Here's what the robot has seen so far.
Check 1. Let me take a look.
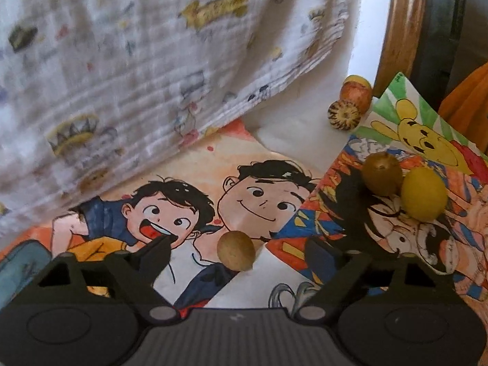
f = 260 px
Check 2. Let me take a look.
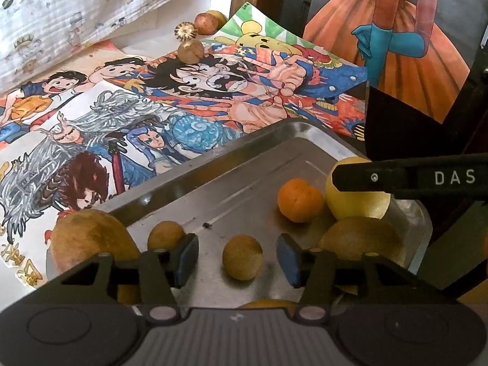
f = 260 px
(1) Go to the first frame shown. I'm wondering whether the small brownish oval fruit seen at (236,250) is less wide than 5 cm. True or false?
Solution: True.
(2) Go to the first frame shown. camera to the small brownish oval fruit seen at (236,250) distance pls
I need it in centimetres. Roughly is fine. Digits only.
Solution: 17
